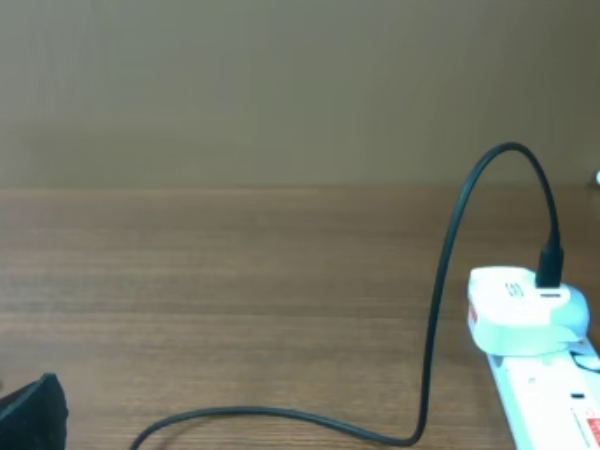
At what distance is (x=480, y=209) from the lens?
586 mm

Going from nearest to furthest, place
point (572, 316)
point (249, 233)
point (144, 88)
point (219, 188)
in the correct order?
1. point (572, 316)
2. point (249, 233)
3. point (144, 88)
4. point (219, 188)

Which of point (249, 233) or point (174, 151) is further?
point (174, 151)

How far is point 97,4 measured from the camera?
567mm

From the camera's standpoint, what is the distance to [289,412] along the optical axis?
346 millimetres

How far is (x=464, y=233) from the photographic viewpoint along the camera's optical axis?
1.771ft

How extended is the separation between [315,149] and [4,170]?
350 mm

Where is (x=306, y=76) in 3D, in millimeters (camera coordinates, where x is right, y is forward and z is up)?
(8, 591, 156)

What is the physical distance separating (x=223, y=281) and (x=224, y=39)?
0.839 feet

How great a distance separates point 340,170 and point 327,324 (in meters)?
0.257

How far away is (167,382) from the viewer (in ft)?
1.230

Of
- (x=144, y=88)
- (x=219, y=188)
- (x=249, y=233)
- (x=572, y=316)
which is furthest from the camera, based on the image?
(x=219, y=188)

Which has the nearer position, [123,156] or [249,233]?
[249,233]

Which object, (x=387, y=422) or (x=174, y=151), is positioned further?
(x=174, y=151)

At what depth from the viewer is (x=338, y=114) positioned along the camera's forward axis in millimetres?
609

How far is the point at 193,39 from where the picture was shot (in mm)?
579

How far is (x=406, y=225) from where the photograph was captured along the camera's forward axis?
558mm

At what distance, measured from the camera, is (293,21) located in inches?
22.28

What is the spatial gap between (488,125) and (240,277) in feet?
1.063

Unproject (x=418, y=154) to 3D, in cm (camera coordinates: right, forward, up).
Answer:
(13.4, 62.7, 7.9)

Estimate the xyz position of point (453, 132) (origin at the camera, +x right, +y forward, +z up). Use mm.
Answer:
(170, 612, 102)

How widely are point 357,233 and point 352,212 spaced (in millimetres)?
45

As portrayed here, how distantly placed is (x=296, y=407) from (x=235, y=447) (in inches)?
1.75
